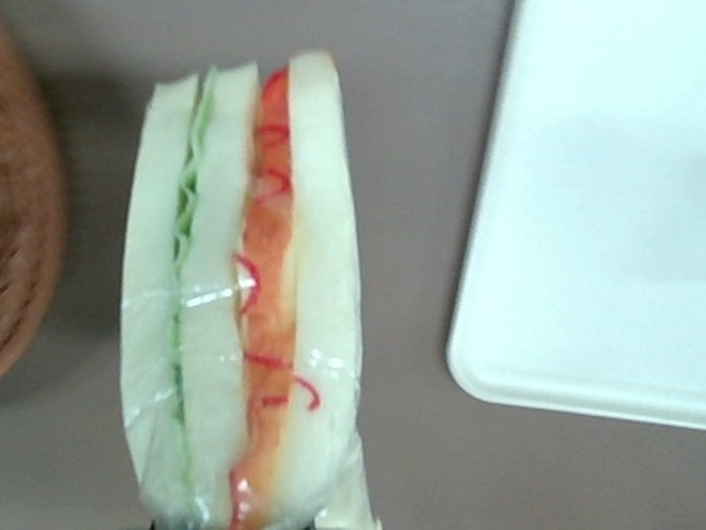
In the real scene, the cream tray at [627, 184] and the sandwich at [243, 315] are separated by 33 cm, point to point.
Measured from the camera, the closer of the cream tray at [627, 184] and the sandwich at [243, 315] is the sandwich.
Seen from the camera, of the surface at [607, 280] and the surface at [204, 91] the further one is the surface at [607, 280].
The estimated depth of the surface at [315, 243] from the camera is 15 cm.
Relative to the surface at [155, 437], the surface at [546, 424] is further back by 33 cm.
Of the surface at [616, 54] and the surface at [230, 330], the shallower in depth is the surface at [230, 330].
